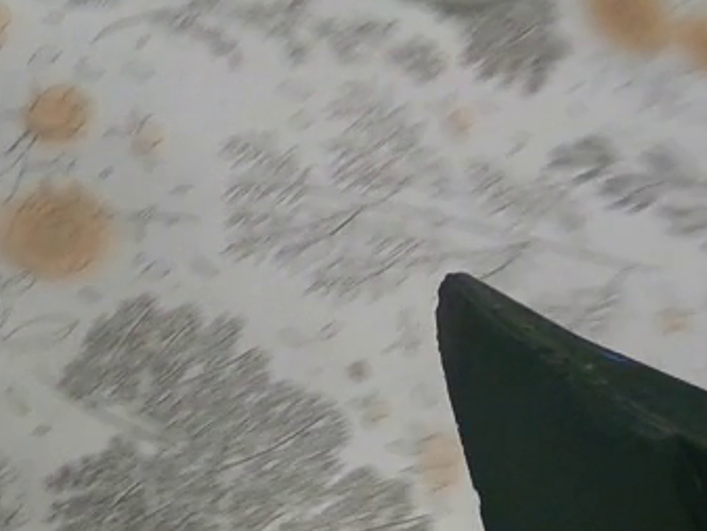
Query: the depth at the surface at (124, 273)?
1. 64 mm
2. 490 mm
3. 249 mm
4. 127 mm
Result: 3
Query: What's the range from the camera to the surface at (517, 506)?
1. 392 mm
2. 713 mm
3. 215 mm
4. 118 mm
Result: 4
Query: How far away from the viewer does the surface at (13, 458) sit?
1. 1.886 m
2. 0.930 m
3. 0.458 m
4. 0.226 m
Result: 4
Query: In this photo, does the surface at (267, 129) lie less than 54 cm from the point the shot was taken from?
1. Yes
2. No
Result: 1
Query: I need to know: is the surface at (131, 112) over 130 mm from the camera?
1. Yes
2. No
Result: 1
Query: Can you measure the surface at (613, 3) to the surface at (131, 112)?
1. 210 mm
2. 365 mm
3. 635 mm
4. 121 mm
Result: 1
